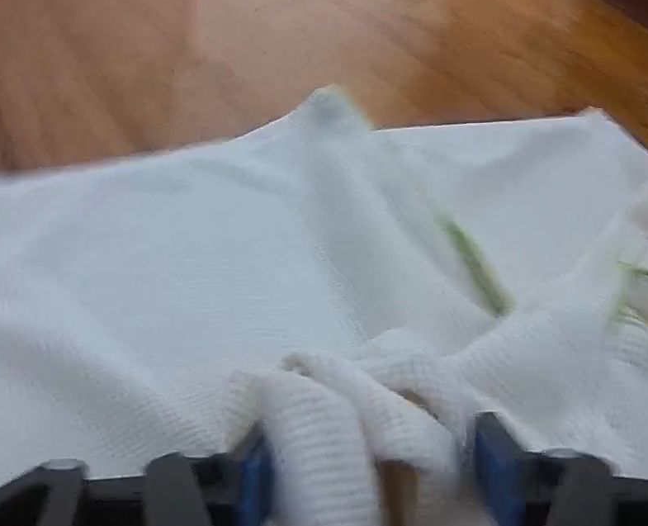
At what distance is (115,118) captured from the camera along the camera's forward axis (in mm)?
296

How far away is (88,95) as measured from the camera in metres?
0.307

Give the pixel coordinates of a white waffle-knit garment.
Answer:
[137, 285]

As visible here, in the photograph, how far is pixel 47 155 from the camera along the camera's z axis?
25.9 cm

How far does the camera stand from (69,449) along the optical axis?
0.525 ft

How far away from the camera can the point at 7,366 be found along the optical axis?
17.3cm

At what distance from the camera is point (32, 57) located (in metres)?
0.327
